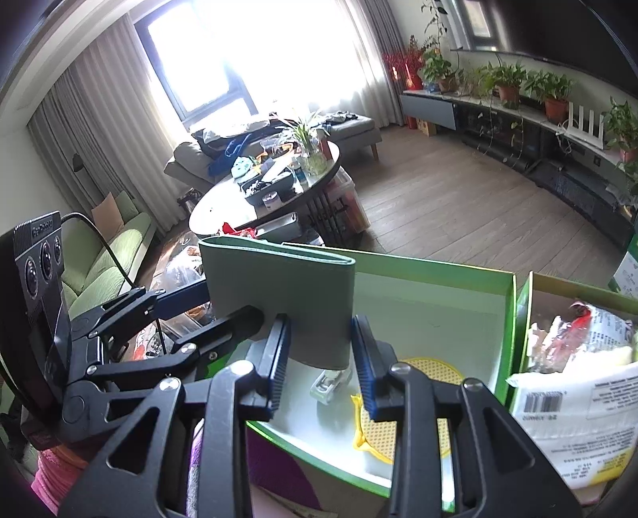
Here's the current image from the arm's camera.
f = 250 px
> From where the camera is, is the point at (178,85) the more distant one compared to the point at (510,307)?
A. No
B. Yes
B.
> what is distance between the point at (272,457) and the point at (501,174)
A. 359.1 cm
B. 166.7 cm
B.
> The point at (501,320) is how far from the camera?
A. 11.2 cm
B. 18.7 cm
B.
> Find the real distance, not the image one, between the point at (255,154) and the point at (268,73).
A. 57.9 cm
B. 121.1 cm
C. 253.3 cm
B.
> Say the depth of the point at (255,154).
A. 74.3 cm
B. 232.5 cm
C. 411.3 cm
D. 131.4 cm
D.
